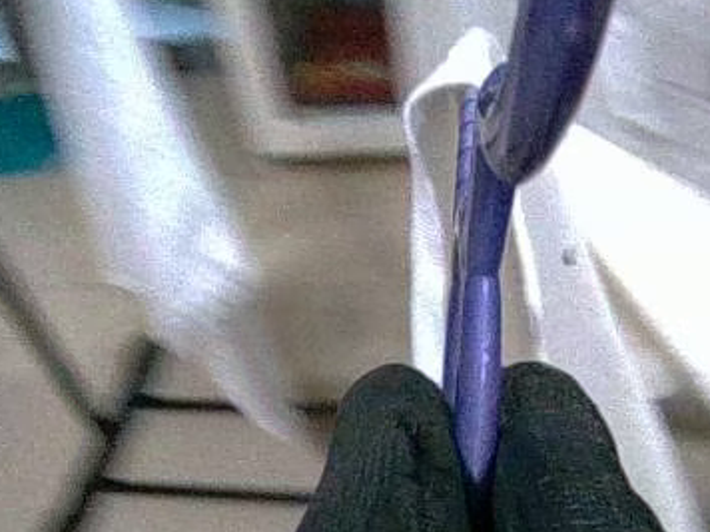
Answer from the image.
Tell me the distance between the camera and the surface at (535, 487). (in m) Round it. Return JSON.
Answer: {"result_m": 0.07}
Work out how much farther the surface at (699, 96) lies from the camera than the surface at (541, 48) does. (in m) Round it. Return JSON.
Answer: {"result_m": 0.48}
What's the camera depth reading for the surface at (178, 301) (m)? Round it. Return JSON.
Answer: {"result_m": 0.63}
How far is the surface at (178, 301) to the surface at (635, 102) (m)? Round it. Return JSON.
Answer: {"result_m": 0.38}
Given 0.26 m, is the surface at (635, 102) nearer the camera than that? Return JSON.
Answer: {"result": false}
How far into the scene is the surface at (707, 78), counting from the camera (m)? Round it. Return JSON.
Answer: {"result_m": 0.53}
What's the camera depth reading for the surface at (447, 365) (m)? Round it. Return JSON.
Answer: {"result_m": 0.09}
